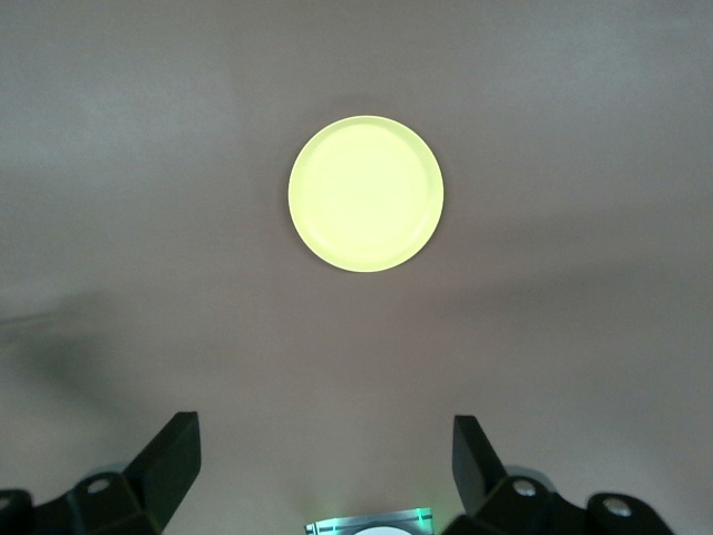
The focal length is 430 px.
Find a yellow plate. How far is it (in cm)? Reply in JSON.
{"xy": [364, 195], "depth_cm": 52.4}
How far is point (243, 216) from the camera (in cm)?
53.0
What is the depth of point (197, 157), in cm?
51.0
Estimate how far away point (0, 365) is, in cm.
57.1
